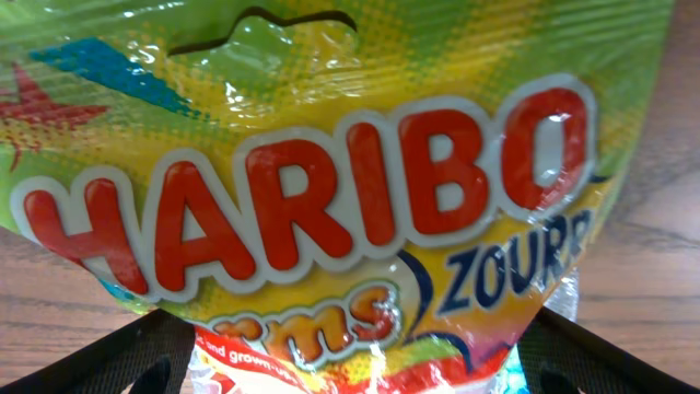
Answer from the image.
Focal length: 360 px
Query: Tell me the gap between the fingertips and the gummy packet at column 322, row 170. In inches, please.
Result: Looks like 2in.
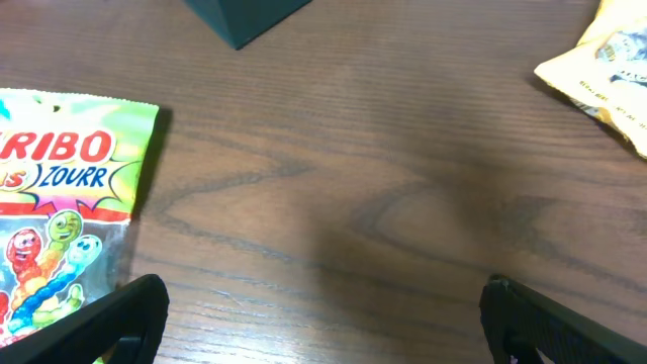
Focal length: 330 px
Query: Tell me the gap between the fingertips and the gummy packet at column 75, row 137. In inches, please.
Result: Looks like 8in.
